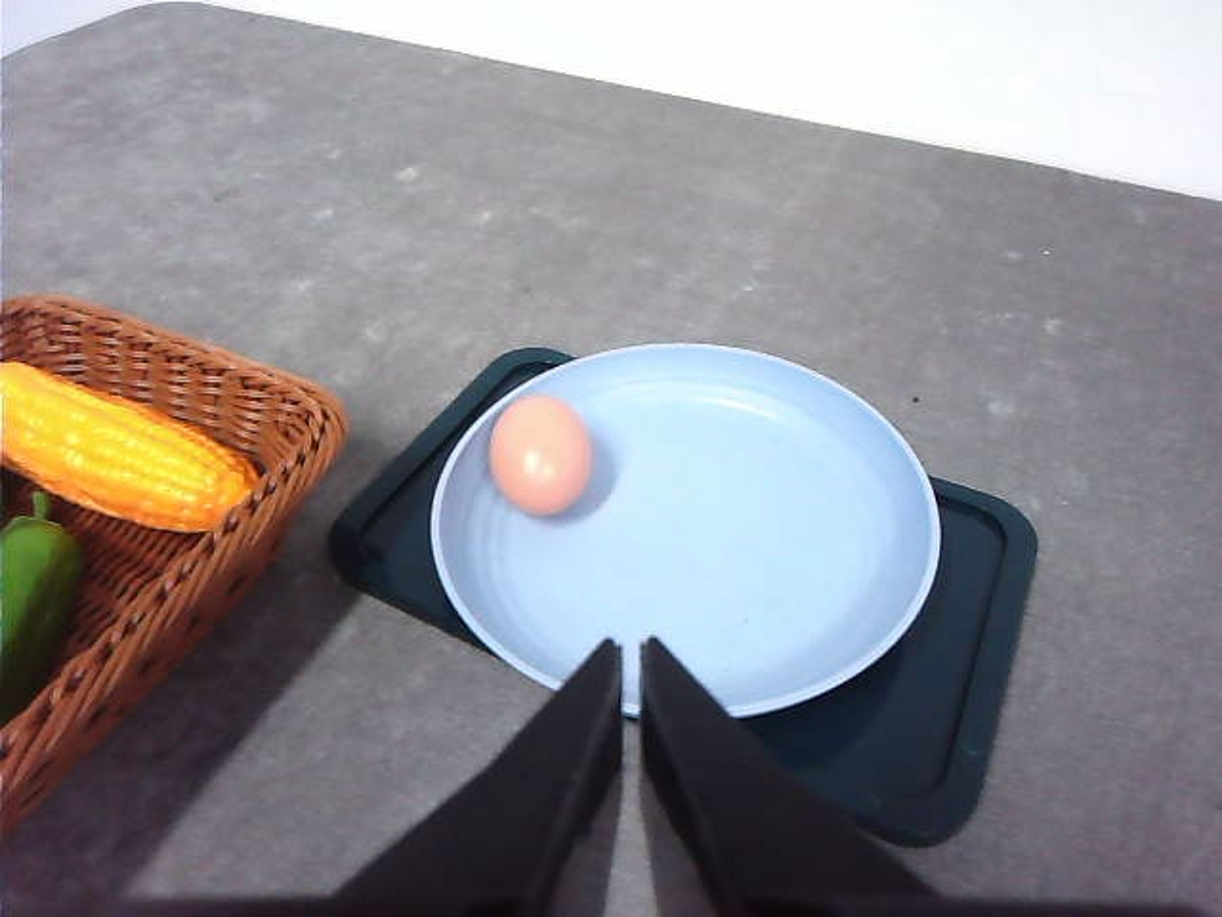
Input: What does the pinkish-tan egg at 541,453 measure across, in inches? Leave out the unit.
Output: 1.6
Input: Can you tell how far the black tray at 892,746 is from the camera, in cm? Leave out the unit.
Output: 29.9
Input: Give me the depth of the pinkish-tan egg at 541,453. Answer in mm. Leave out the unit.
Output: 346
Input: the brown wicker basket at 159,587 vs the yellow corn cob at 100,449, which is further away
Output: yellow corn cob
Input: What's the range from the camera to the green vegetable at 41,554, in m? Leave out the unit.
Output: 0.307
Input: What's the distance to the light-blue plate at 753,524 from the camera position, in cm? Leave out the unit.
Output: 36.3
